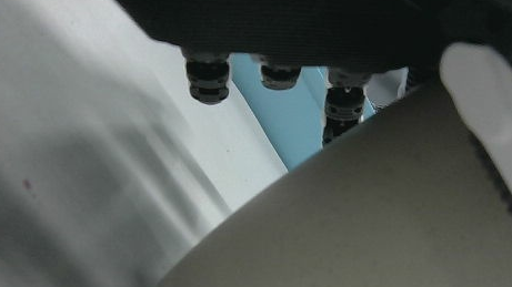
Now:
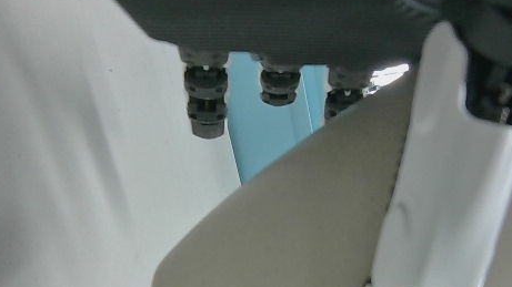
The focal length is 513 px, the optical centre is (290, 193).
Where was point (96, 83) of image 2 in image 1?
[231, 167]
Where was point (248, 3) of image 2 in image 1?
on the gripper
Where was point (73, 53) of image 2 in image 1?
[214, 152]
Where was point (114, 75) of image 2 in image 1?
[231, 153]
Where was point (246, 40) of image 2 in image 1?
on the gripper
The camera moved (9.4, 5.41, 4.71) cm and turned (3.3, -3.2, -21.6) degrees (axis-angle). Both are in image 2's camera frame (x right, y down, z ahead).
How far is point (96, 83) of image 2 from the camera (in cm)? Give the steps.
Same point in image 1: (231, 167)
Lens distortion: small
With the camera's turn undone = (231, 167) rotated by (-3.3, 3.2, 21.6) degrees = (267, 181)
Parallax in x = 267 - 96 = 171 px
Pixels from centre = 267 - 290 = -23 px
Depth = (focal length * move right - pixels from centre * move ahead) / parallax = (513 * 9.4 - (-23) * 4.71) / 171 = (4822.2 - (-108.33)) / 171 = 4930.53 / 171 = 28.8 cm
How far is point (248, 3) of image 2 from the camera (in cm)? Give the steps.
Same point in image 1: it moves with the camera, so can't triangulate
Estimated depth ≈ 8.3 cm
